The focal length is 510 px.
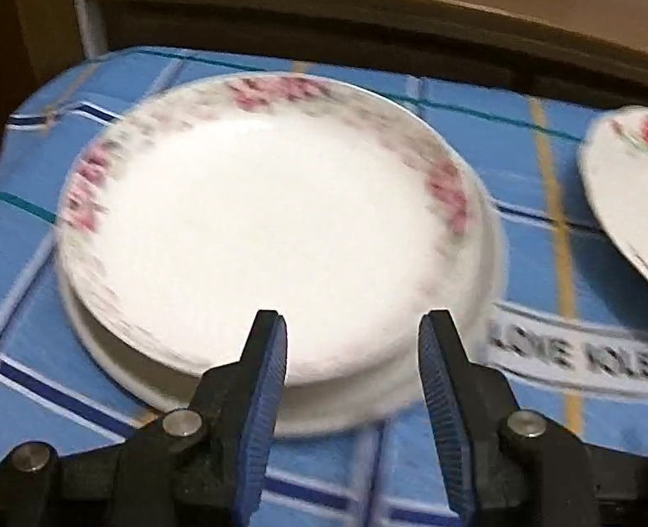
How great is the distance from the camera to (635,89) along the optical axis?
324mm

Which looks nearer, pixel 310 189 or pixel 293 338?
pixel 293 338

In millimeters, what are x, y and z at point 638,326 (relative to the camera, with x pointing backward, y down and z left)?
(-208, 34, -145)

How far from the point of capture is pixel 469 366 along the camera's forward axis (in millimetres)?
98

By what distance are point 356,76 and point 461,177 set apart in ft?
0.459

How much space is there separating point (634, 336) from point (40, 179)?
1.004 ft

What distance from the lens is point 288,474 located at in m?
0.166

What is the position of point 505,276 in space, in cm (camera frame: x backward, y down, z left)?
(-22.3, 0.7, -8.2)

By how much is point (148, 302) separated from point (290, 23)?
254 millimetres

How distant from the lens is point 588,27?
311 mm

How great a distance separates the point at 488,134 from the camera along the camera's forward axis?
0.286 m

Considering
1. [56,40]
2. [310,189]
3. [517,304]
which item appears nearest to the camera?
[517,304]

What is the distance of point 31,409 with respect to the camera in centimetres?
17.0

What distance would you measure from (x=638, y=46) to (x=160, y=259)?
0.347m

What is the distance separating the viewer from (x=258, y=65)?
1.046 feet

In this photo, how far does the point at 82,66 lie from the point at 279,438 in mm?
319

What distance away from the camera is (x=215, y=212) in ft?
0.748

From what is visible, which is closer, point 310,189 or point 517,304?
point 517,304

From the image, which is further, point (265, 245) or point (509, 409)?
point (265, 245)

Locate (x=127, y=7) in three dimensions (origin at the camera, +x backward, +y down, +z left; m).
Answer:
(-0.369, -0.208, 0.169)

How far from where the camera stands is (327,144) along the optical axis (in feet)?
0.820

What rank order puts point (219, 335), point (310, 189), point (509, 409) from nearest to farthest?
point (509, 409) → point (219, 335) → point (310, 189)

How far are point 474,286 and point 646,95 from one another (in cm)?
25.3
